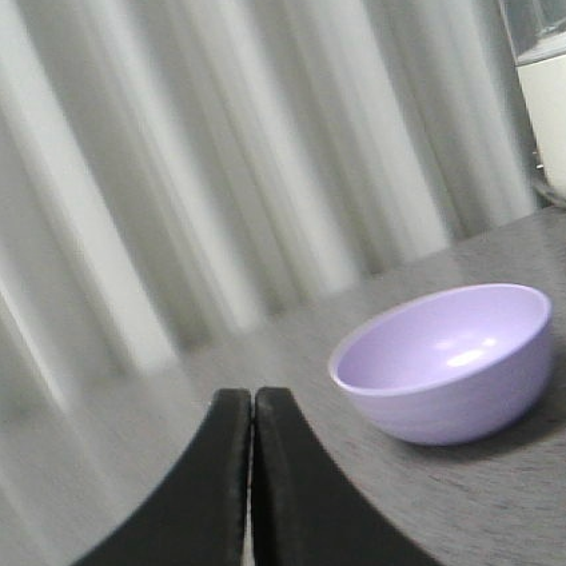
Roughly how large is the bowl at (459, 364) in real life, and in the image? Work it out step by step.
Physical size ≈ 11.5 cm
Edge pixels: (348, 398), (550, 337)
Apparent size = sqrt((550 - 348)^2 + (398 - 337)^2) = 211 px
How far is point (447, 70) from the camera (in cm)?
77.7
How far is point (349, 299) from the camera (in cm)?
75.5
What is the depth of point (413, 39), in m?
0.767
